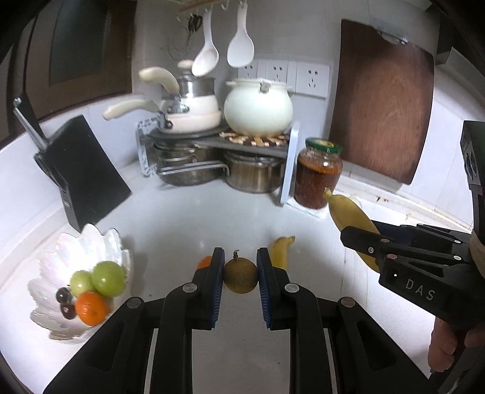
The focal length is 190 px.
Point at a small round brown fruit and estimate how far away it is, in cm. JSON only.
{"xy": [239, 274], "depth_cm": 10.6}
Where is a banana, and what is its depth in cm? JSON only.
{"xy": [346, 214], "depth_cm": 15.6}
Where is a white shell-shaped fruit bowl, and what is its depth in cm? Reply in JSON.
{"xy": [83, 252], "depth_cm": 22.0}
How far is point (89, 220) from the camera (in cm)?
30.5
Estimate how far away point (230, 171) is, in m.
0.439
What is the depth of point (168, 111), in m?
0.368
